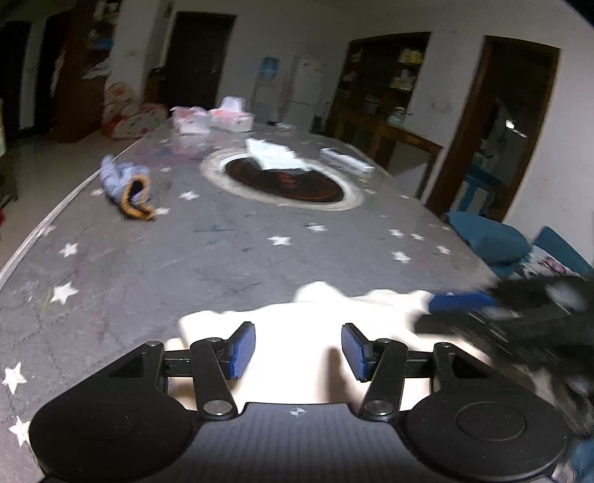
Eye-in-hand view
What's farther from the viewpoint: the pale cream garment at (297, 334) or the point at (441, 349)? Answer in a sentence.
Seen from the camera, of the pale cream garment at (297, 334) and the point at (441, 349) the further one is the pale cream garment at (297, 334).

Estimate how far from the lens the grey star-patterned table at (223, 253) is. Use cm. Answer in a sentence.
From the lens, the grey star-patterned table at (223, 253) is about 27.2 cm away.

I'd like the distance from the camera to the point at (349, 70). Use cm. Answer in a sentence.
From the viewpoint of this photo, the point at (349, 70) is 387.5 cm away.

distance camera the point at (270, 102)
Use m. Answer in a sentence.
The point at (270, 102) appears at a camera distance of 4.187 m.

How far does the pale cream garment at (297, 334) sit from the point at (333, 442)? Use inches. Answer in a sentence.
The point at (333, 442) and the pale cream garment at (297, 334) are 5.7 in apart.

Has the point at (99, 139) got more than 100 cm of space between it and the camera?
yep

